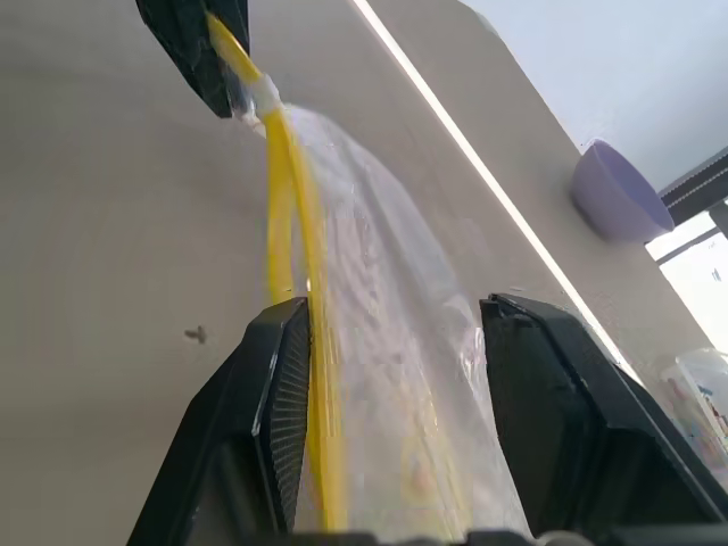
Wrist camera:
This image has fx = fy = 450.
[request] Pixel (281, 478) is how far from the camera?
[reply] 6.8 centimeters.
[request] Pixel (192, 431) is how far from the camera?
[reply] 6.3 centimeters.
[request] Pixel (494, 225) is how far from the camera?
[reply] 38.7 centimeters.
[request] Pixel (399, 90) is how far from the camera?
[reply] 42.9 centimeters.
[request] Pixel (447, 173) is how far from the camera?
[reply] 39.0 centimeters.
